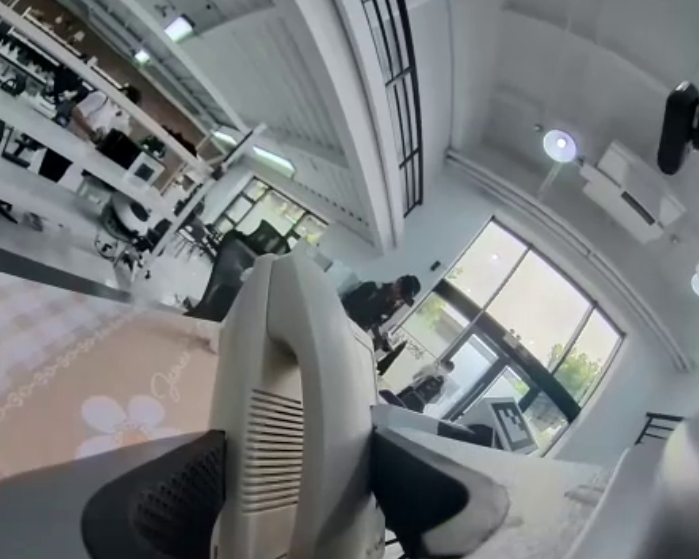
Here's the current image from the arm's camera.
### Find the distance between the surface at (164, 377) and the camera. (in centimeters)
Estimated at 32.8 centimeters.

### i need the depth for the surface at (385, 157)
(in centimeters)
Roughly 255.9 centimeters.

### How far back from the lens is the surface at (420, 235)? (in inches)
The depth is 171.3 inches.

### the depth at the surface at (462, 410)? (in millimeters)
I'd say 3483 millimeters.

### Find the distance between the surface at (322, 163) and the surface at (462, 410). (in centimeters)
That's roughly 452.4 centimeters.

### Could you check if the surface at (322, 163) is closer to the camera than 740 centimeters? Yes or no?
Yes.

